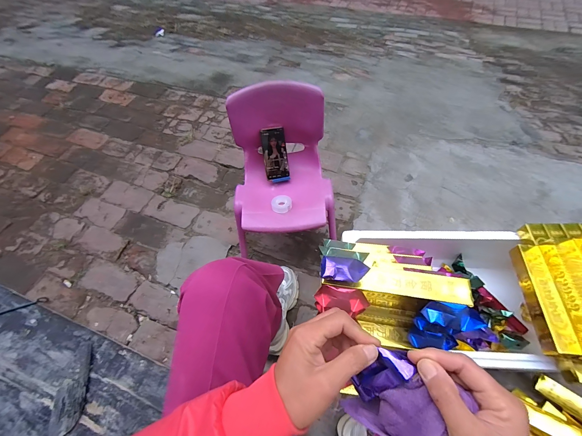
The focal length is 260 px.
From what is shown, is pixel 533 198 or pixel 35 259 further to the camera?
pixel 35 259

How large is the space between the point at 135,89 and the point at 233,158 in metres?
0.82

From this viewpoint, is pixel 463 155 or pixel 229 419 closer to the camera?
pixel 229 419

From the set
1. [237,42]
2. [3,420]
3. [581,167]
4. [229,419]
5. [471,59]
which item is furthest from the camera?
[237,42]

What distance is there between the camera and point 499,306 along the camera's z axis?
72.9cm

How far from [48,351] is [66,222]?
1.751ft

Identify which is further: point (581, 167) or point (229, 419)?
point (581, 167)

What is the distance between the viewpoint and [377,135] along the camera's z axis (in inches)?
46.50

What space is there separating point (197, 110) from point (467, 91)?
1405 mm

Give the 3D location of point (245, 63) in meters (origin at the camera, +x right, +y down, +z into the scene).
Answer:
(-0.275, -0.937, 1.576)

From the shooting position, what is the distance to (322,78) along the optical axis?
1.47 m

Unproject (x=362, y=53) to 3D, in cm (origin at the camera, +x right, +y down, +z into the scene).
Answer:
(47.5, -109.5, 172.7)

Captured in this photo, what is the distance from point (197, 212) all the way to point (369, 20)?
2158 millimetres

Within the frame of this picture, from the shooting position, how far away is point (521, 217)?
0.88 m

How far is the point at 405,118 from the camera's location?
4.034 feet

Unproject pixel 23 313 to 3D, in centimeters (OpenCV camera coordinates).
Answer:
(-93.4, 33.5, 90.6)

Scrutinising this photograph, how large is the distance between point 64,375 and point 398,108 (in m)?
1.67

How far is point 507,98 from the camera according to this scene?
4.417ft

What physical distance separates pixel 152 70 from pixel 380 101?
1.36 meters

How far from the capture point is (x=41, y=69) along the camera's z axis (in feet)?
5.19

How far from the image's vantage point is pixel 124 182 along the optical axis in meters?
1.19

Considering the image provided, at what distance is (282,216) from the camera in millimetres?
762

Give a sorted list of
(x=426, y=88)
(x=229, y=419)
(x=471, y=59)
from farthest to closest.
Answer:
(x=471, y=59), (x=426, y=88), (x=229, y=419)
